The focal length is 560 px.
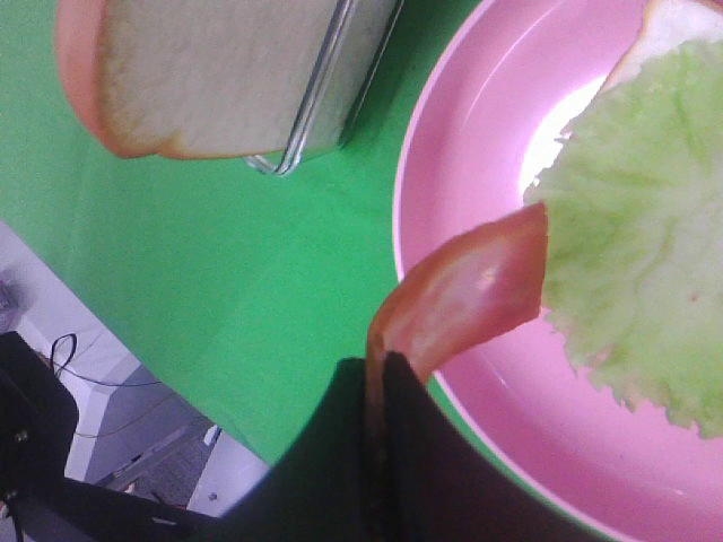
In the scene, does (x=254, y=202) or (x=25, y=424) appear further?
(x=25, y=424)

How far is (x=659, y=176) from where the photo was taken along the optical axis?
6.66 inches

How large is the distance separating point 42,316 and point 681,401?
968 millimetres

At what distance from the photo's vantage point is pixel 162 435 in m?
1.072

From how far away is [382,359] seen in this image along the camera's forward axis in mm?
114

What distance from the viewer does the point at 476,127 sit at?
0.688 feet

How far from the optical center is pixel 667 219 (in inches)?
6.72

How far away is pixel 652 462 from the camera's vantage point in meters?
0.205

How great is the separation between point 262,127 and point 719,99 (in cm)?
13.9

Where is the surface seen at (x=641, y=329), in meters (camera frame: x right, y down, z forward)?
(0.089, 0.025, 0.181)

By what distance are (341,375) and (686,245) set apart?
121 millimetres

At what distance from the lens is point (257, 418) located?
0.329 meters

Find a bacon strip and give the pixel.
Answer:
(475, 288)

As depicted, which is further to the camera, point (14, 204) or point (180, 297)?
point (14, 204)

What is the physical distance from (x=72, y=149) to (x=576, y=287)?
32.0 cm

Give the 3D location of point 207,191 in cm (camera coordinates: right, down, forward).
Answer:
(-8.4, -3.2, 30.8)

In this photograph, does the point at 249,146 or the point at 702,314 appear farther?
the point at 249,146

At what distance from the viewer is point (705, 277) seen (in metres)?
0.169
